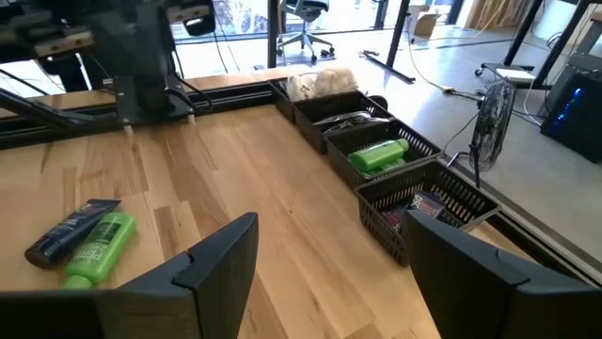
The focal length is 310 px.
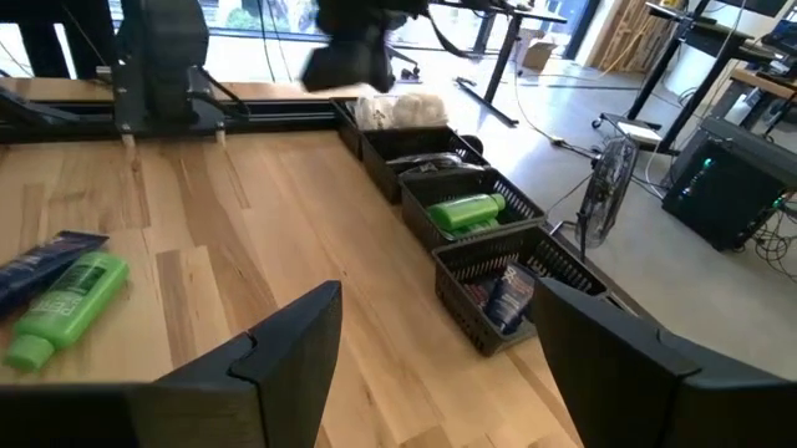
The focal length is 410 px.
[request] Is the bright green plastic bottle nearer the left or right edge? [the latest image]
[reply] Left.
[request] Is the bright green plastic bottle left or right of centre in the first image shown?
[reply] Left.
